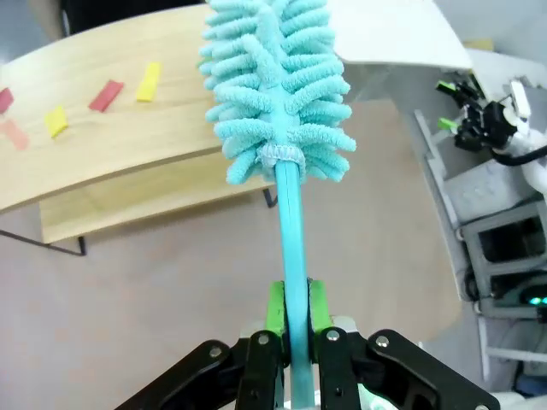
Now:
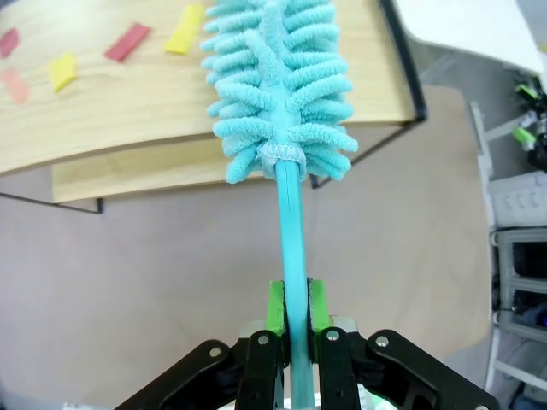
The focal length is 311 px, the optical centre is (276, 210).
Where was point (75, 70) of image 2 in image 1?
[67, 120]
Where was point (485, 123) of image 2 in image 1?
[431, 127]
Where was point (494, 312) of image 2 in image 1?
[474, 302]
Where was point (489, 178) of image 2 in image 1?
[443, 179]
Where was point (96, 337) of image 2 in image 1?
[94, 372]
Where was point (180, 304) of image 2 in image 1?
[168, 328]
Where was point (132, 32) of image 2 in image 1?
[108, 88]
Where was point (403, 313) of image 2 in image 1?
[374, 305]
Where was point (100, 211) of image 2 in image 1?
[83, 253]
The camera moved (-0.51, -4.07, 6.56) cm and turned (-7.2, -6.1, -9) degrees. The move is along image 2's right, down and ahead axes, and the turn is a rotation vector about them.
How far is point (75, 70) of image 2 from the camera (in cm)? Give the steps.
In image 1: (67, 120)
Lens distortion: too large to triangulate
Depth by eye ~ 18.7 cm
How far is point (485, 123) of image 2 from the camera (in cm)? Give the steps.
In image 1: (431, 127)
Lens distortion: too large to triangulate
Depth by eye ~ 170.9 cm
